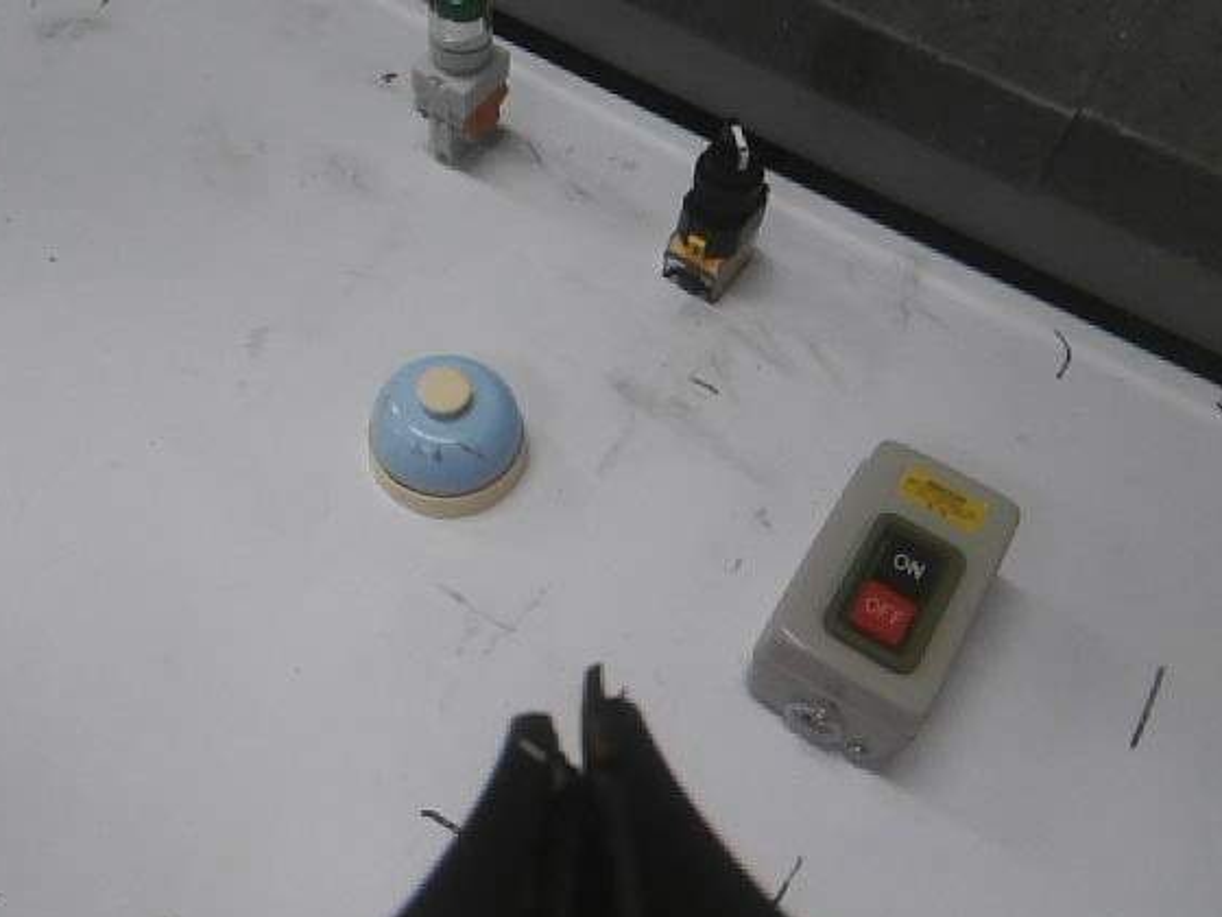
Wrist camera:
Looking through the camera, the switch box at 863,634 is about 34.6 cm away.
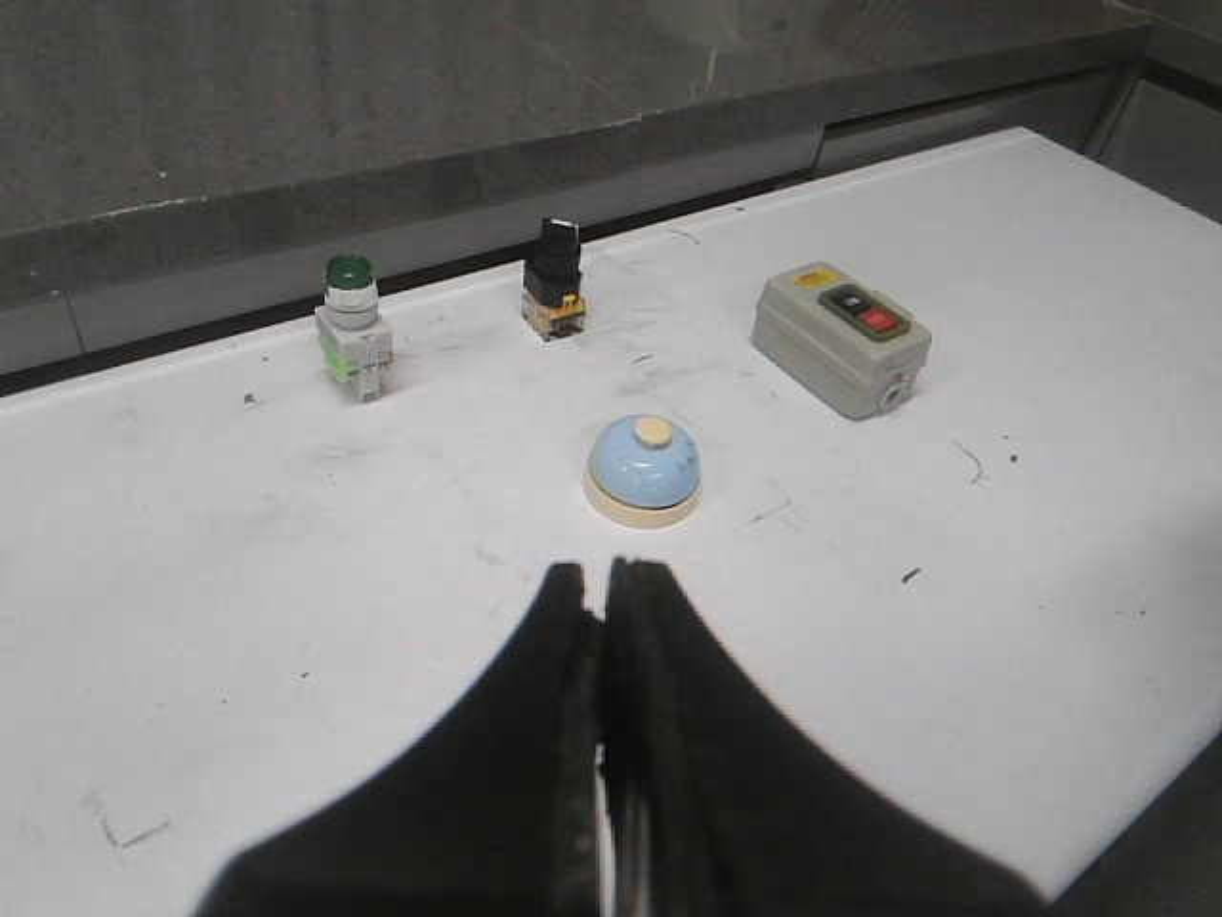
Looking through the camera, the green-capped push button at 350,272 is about 48.7 cm away.
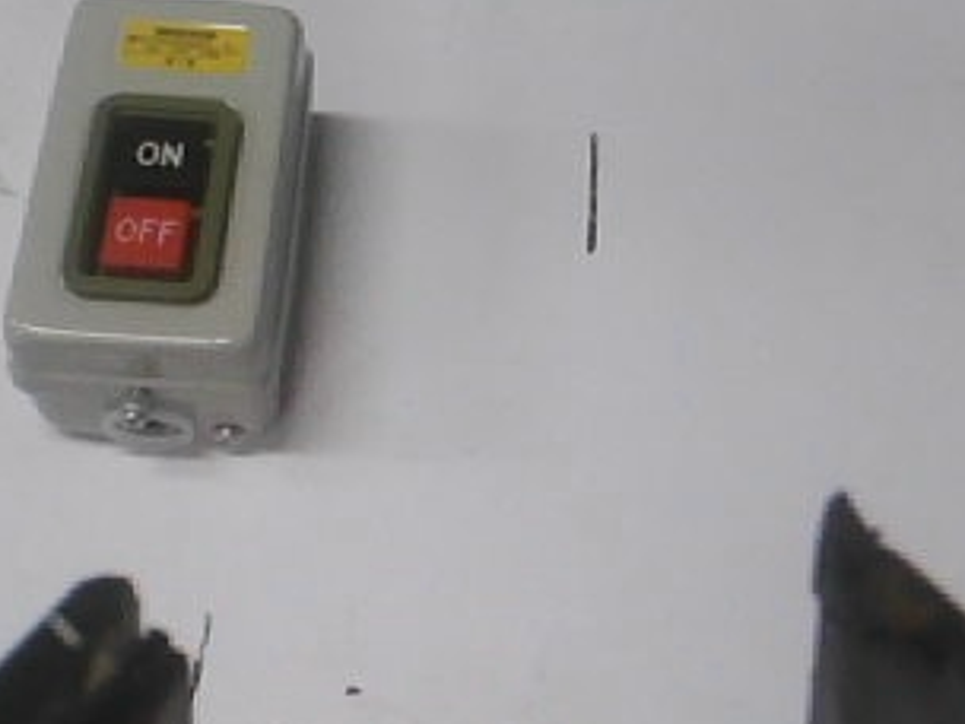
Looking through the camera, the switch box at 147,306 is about 33.1 cm away.
